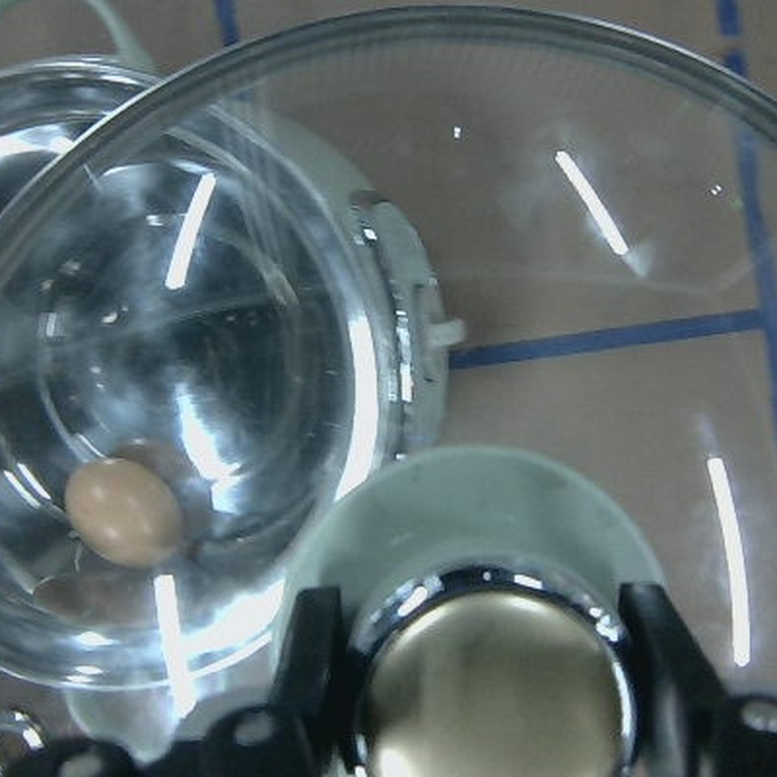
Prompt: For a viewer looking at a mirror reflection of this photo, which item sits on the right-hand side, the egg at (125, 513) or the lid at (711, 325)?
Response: the egg

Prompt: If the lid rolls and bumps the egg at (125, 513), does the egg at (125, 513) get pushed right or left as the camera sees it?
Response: left

